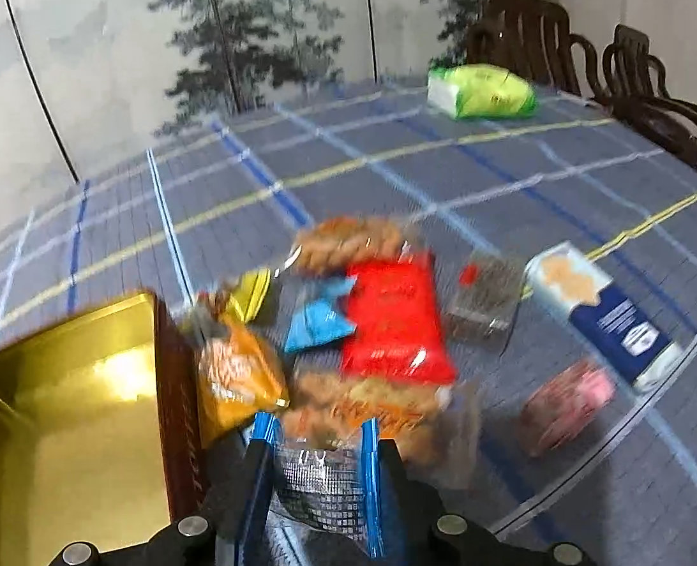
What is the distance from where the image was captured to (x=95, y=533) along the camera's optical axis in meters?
0.14

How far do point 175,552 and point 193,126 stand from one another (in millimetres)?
1119

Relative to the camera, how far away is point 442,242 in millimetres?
288

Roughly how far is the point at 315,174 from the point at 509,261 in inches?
8.68

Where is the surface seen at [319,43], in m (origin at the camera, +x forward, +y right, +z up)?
(1.030, -0.073, 0.731)

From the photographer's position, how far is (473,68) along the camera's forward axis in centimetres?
48.9

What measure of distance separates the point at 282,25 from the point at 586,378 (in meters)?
1.14

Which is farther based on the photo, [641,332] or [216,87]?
[216,87]

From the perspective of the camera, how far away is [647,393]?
18.2cm

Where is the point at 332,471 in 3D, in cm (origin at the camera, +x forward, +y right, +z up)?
(10.9, -0.5, -5.7)

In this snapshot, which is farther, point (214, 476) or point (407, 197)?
point (407, 197)

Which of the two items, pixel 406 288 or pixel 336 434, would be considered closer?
pixel 336 434

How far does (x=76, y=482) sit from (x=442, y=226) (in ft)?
1.01

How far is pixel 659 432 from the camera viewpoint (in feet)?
0.53

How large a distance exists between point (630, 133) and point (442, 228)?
51.0 cm

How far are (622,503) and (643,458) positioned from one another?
0.03 meters

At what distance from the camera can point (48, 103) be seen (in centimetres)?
71.9

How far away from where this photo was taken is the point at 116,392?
8.08 inches

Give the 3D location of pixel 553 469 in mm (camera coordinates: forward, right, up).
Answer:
(158, 102, -86)

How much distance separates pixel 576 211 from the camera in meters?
0.32

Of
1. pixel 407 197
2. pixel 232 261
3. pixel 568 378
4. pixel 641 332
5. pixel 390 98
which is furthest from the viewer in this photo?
pixel 390 98

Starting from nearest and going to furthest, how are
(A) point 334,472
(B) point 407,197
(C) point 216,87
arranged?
1. (A) point 334,472
2. (B) point 407,197
3. (C) point 216,87

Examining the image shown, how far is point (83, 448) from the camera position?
0.581 ft
